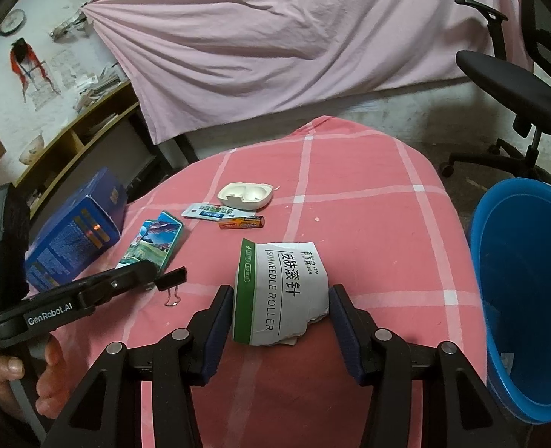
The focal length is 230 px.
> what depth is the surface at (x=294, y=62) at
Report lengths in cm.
75.1
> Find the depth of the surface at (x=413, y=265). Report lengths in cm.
11.8
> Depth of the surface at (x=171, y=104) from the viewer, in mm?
978
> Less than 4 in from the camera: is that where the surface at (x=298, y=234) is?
No
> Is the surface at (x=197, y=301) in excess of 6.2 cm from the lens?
Yes
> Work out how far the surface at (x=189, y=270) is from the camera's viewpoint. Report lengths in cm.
17.1
